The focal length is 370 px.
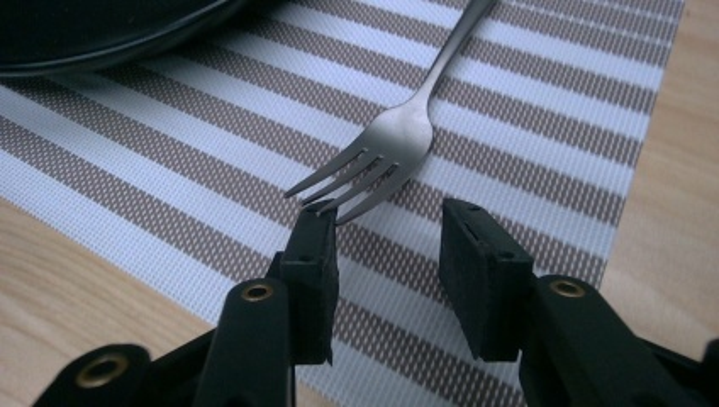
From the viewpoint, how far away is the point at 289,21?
15.8cm

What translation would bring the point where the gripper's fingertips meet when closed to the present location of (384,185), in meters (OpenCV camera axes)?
(0.000, -0.012, 0.012)

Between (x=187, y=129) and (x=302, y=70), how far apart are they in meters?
0.05

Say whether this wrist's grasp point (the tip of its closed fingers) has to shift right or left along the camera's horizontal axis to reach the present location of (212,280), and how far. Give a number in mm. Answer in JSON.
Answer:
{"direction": "left", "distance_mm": 56}

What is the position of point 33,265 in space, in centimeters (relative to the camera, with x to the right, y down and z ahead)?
(-11.2, 2.1, 12.5)

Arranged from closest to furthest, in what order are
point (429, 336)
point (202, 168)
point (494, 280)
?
point (494, 280) < point (429, 336) < point (202, 168)

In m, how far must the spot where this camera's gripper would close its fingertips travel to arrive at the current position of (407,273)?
0.02

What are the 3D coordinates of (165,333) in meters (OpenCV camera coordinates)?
(-0.060, 0.040, 0.113)

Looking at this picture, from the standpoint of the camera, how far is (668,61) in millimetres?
135

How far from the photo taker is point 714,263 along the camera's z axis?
108 mm

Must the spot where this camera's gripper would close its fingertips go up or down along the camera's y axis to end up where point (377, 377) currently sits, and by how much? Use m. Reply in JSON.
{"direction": "down", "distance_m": 0.042}

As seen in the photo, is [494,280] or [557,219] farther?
[557,219]

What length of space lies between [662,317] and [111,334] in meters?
0.16

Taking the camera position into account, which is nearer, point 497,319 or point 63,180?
point 497,319

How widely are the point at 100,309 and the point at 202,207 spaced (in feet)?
0.15

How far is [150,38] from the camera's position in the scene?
0.12 meters

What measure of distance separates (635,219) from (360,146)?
8.9cm

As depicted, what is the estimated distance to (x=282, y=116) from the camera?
0.459 ft

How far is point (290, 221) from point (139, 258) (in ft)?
0.17

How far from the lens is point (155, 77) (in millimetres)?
153

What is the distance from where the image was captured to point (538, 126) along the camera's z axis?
0.424ft

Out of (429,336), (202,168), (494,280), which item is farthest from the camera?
(202,168)

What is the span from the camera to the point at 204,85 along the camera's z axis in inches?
5.86

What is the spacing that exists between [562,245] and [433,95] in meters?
0.07

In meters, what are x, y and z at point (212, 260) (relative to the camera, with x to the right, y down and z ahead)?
(-0.048, 0.019, 0.121)

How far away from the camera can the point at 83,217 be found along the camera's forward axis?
13.0 cm

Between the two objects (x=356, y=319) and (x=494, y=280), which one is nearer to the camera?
(x=494, y=280)
